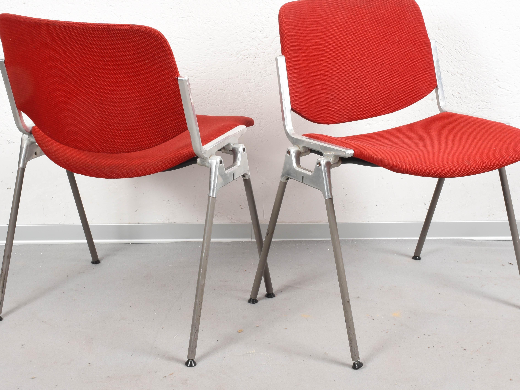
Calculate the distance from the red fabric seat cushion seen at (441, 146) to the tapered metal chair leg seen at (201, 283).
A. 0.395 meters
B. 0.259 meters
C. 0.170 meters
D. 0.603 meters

D. 0.603 meters

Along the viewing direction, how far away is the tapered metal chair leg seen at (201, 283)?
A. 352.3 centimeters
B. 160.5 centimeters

B. 160.5 centimeters

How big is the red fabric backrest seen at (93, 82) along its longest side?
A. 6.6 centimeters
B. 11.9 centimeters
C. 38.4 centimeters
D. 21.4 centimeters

C. 38.4 centimeters

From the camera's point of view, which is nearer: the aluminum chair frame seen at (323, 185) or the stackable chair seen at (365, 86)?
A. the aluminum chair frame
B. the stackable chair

A. the aluminum chair frame

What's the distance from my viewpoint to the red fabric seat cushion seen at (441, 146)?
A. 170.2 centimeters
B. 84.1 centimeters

A. 170.2 centimeters

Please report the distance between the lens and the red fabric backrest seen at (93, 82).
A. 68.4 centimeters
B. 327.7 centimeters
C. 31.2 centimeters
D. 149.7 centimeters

D. 149.7 centimeters

